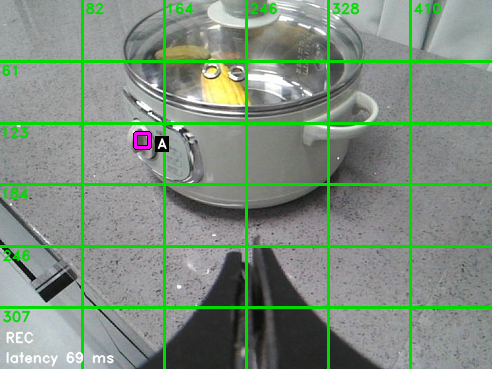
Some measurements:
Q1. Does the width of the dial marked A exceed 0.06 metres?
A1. No.

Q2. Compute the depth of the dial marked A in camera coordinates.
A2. About 0.352 metres.

